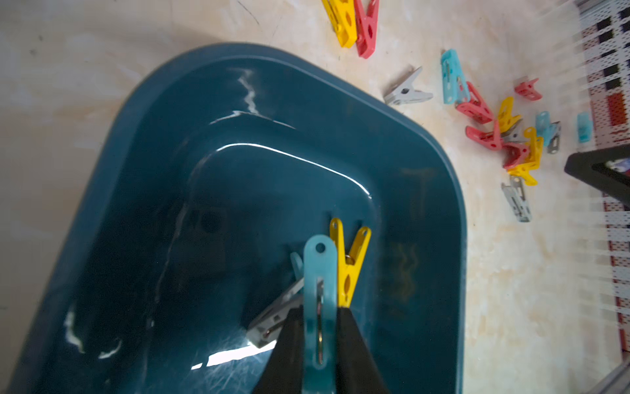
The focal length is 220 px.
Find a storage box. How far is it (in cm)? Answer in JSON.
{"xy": [238, 205], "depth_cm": 13.2}
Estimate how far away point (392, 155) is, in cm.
13.7
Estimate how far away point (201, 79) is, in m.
0.076
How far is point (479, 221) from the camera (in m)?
0.249
